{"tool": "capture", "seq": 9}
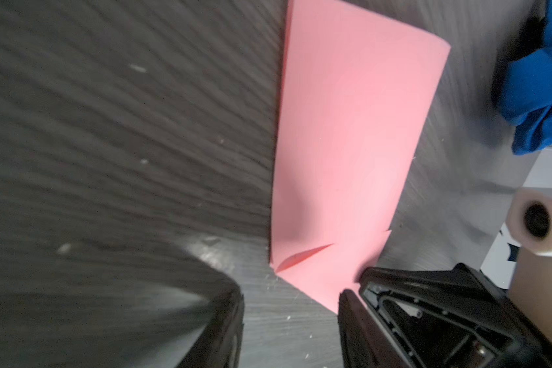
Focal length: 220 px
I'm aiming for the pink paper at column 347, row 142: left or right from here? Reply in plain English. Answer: Hmm, right.
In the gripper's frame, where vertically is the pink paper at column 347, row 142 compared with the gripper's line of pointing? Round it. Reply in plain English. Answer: Move 0.06 m up.
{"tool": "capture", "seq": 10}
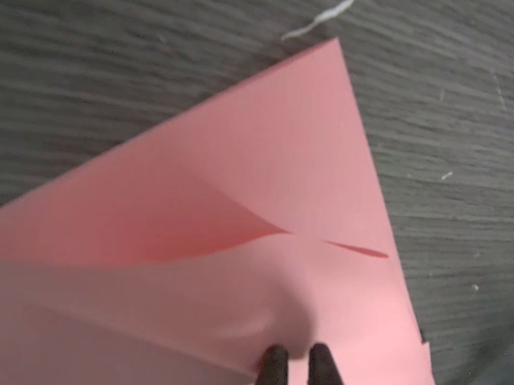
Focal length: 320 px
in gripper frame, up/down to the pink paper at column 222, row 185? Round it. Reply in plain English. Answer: 0.05 m up in the wrist view.
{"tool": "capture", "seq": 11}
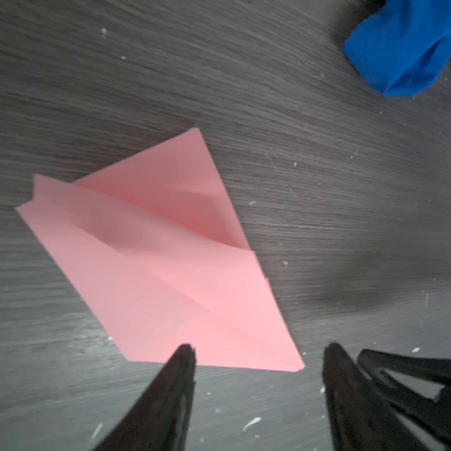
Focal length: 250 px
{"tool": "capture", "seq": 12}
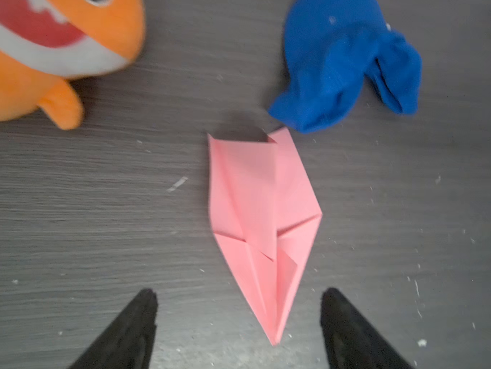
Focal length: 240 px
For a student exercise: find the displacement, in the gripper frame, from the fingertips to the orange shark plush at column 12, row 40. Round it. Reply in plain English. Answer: You'd move 0.16 m left, 0.09 m up and 0.14 m forward.
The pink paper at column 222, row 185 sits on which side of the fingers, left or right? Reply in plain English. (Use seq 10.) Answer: The answer is left.
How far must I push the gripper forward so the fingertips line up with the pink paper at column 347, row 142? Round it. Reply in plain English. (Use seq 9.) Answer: Estimated 0.04 m.
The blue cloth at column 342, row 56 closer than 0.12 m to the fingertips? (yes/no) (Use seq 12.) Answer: No
